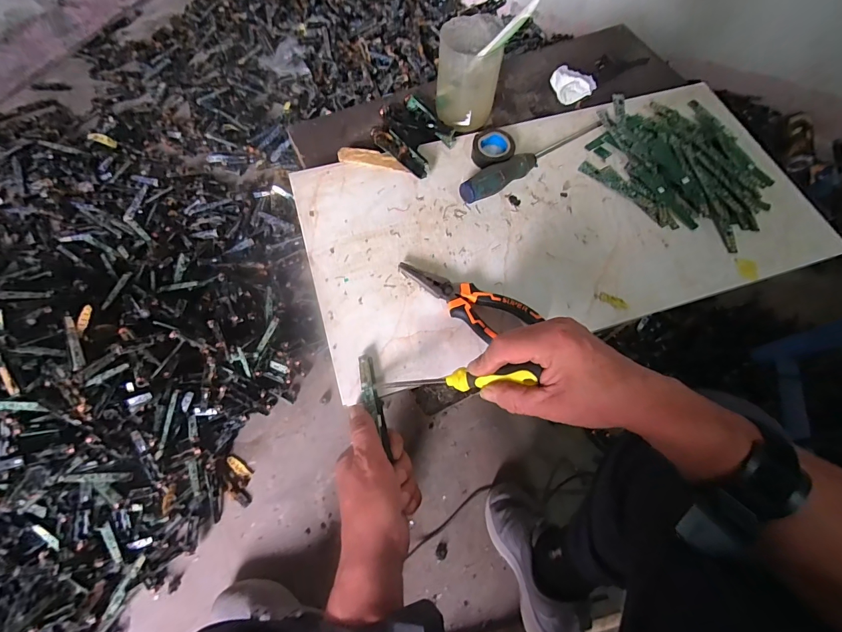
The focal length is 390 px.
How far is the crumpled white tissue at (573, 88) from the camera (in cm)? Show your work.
Edge pixels: (556, 98), (593, 79)
Actual size parallel to the image plane ≈ 6.0 cm
Size in the image = √((593 − 556)² + (98 − 79)²) = 42 px
Depth = focal length × actual size / size in the image = 390 × 6.0 / 42 = 55.7 cm
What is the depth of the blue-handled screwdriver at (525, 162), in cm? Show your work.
Edge pixels: (459, 195), (602, 124)
Actual size parallel to the image plane ≈ 19.7 cm
Size in the image = √((602 − 459)² + (195 − 124)²) = 160 px
Depth = focal length × actual size / size in the image = 390 × 19.7 / 160 = 48.0 cm
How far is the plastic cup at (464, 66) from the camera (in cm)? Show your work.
Edge pixels: (474, 14), (466, 132)
Actual size parallel to the image plane ≈ 15.0 cm
Size in the image = √((474 − 466)² + (132 − 14)²) = 118 px
Depth = focal length × actual size / size in the image = 390 × 15.0 / 118 = 49.6 cm
